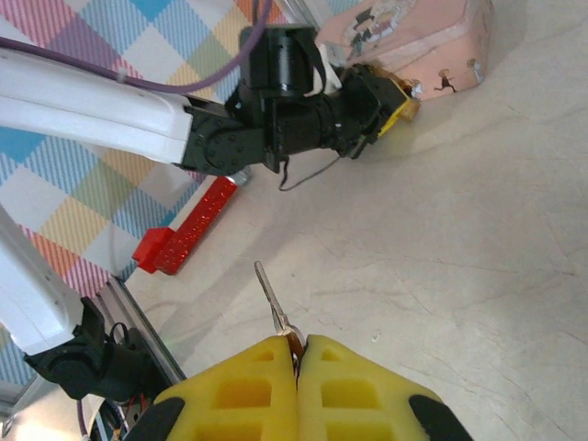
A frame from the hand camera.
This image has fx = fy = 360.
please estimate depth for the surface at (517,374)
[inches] Approximately 9.9 in.
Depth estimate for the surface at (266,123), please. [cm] Approximately 34.6 cm.
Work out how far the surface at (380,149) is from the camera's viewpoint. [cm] Approximately 47.3 cm.
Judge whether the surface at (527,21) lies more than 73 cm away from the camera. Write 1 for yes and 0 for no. 0
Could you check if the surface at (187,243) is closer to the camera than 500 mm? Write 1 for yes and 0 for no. 0
